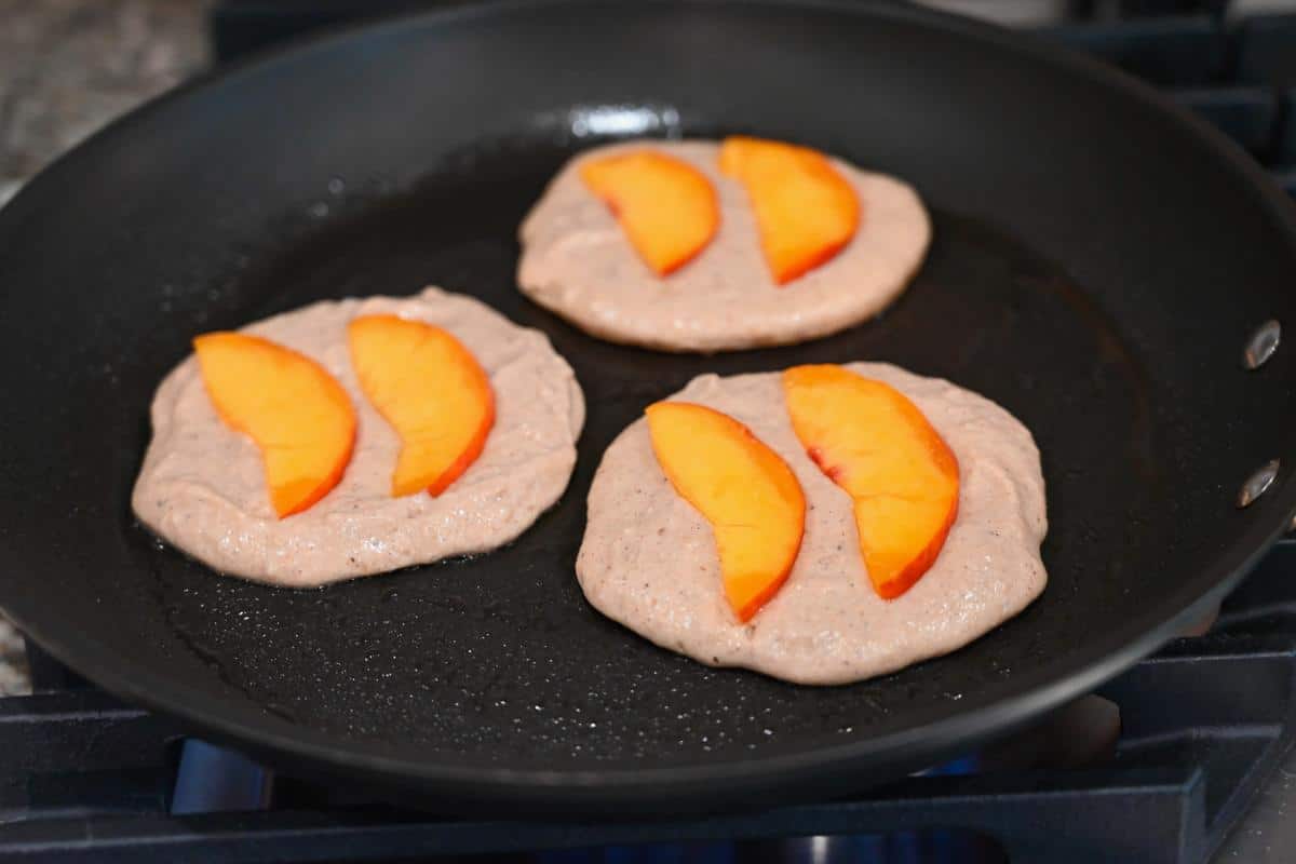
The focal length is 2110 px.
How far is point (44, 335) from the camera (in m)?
0.489
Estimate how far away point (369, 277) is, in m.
0.530
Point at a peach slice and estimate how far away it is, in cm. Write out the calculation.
Pixel: (879, 469)
Edge pixels: (822, 365), (931, 565)
Span in the image = √((931 - 822)² + (565 - 365)²) = 228 px
Physical span ≈ 4.8 cm
Depth = focal length × physical span / span in the image = 2110 × 4.8 / 228 = 44.4 cm
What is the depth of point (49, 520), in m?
0.452
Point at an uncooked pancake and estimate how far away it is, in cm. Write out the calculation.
Pixel: (828, 569)
Edge pixels: (576, 565), (1045, 526)
Span in the image = √((1045 - 576)² + (565 - 526)²) = 471 px
Physical span ≈ 9.8 cm
Depth = focal length × physical span / span in the image = 2110 × 9.8 / 471 = 43.9 cm
